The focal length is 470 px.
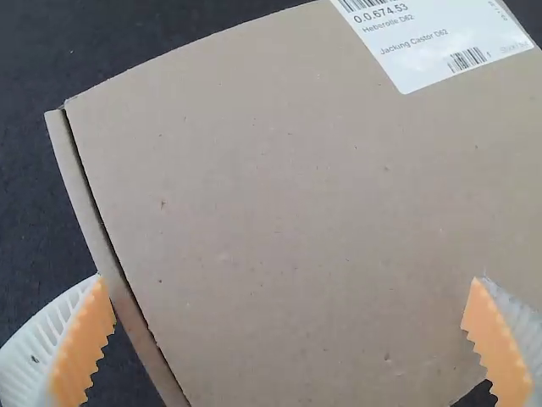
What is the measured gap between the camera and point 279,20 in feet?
0.447

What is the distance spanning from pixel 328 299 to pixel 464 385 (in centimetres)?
5.0

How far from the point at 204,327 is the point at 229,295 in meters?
0.011

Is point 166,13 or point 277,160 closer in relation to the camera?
point 277,160

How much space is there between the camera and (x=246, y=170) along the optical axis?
0.124m

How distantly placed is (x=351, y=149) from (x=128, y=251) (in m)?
0.067

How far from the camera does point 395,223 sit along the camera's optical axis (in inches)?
4.94

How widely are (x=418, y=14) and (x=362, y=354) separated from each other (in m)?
0.113

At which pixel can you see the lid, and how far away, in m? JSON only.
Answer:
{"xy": [296, 203], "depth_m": 0.125}

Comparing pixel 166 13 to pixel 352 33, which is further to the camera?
pixel 166 13

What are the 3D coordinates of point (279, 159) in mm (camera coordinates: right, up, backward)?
(-3, 14, -127)

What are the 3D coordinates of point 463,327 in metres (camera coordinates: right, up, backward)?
(0.049, -0.033, -0.123)

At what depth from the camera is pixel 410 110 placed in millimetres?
137

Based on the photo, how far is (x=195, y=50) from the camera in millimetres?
130

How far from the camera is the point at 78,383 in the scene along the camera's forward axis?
0.322 feet

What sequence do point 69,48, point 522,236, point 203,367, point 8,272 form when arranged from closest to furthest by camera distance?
point 203,367 → point 522,236 → point 8,272 → point 69,48

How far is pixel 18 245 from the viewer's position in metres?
0.192

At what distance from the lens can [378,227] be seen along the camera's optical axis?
4.91 inches
